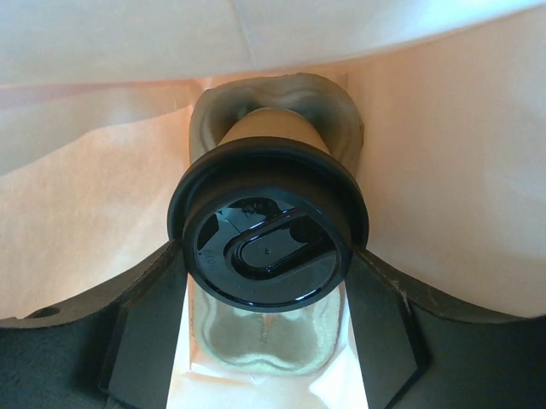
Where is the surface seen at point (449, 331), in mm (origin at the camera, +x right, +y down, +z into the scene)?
(32, 23, 61)

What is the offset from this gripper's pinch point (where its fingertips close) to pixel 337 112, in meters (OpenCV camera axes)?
(0.042, -0.075, 0.053)

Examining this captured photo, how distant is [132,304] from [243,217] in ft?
0.18

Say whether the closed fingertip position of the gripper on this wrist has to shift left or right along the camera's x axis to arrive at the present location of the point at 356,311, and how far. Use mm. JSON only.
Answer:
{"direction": "right", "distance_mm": 34}

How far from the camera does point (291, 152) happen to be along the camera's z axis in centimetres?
12.6

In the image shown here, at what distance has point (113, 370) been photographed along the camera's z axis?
0.247 feet

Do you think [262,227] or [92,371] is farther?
[262,227]

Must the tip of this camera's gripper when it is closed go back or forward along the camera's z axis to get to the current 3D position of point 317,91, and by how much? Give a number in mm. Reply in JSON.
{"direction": "forward", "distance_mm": 48}

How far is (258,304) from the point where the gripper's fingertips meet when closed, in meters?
0.03

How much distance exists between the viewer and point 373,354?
10.6 centimetres

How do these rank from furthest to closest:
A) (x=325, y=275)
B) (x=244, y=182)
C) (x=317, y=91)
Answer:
(x=317, y=91) > (x=325, y=275) > (x=244, y=182)

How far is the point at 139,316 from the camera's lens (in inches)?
3.53

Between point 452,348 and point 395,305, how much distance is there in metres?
0.03

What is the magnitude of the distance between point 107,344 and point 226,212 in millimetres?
64

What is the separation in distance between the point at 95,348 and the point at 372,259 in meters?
0.09

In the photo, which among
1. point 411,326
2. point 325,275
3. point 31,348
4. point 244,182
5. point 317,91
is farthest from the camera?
point 317,91

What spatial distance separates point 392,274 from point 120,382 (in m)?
0.08

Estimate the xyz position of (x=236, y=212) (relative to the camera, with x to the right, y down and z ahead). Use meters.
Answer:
(-0.014, 0.002, 0.128)

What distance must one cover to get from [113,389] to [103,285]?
0.03 meters

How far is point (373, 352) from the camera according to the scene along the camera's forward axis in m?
0.11

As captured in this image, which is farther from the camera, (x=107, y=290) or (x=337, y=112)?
(x=337, y=112)

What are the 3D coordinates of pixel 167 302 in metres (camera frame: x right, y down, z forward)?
(-0.036, 0.033, 0.114)

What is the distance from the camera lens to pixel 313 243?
0.444 feet

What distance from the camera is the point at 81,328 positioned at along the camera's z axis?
62mm

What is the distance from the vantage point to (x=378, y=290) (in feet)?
0.33

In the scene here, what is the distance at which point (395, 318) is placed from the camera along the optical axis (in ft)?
0.29

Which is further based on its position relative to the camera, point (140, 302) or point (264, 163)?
point (264, 163)
